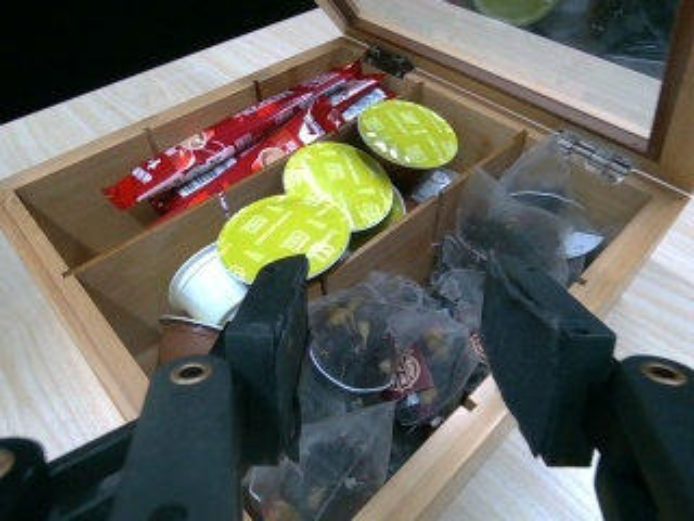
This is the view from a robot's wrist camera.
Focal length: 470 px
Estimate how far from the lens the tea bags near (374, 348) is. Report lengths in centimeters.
It's about 17.3 centimeters away.

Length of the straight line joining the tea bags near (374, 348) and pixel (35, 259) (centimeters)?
I get 13.8 centimeters.

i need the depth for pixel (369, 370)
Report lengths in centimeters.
Roughly 17.0 centimeters.

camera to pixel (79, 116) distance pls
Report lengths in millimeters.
Pixel (79, 116) sits about 390 millimeters away.

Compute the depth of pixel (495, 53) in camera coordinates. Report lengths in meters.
It's about 0.220 meters away.

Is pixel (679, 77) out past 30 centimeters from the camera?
no

